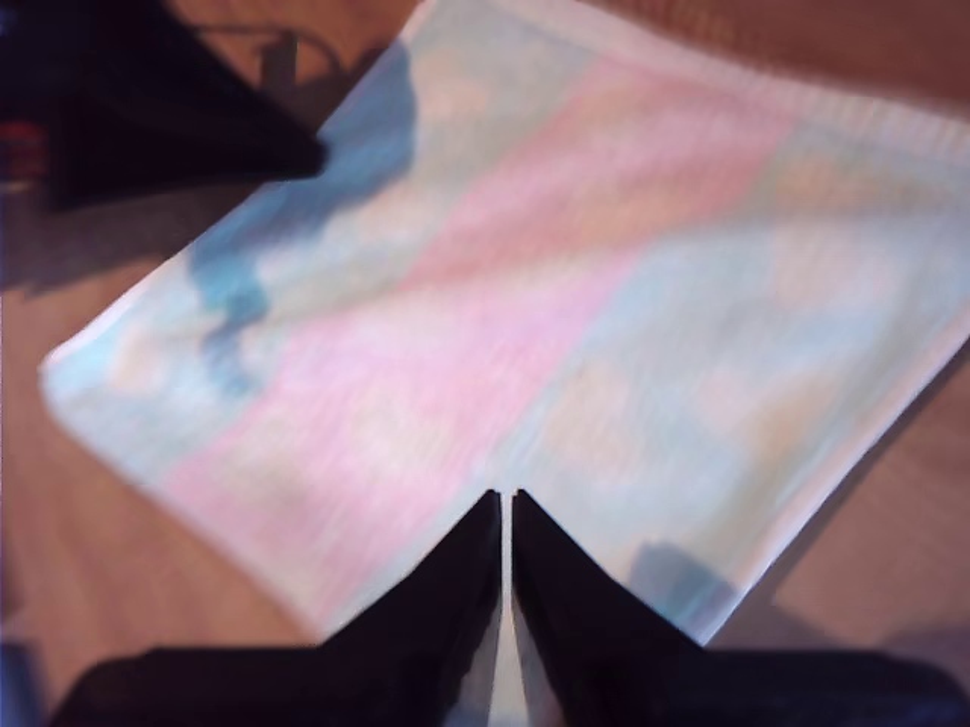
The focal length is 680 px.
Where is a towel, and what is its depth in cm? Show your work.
Location: (575, 302)
Edges: (287, 604), (748, 70)
Size in pixels = √((748 − 287)² + (604 − 70)²) = 705 px
Physical size ≈ 23.6 cm
Depth = focal length × physical size / size in pixels = 680 × 23.6 / 705 = 22.8 cm
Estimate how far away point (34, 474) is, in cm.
26.1
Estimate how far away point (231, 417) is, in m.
0.242
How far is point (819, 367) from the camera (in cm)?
19.6
